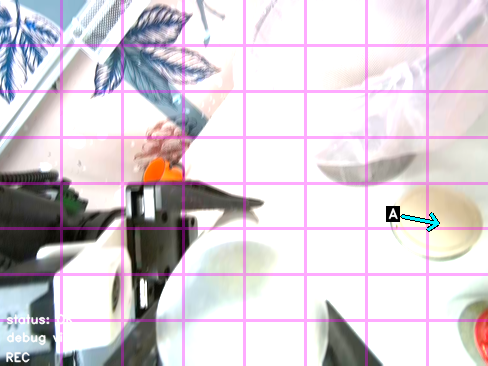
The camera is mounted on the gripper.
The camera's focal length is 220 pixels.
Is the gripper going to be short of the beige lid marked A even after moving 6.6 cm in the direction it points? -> Yes
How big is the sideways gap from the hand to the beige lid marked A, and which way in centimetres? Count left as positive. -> -22.7
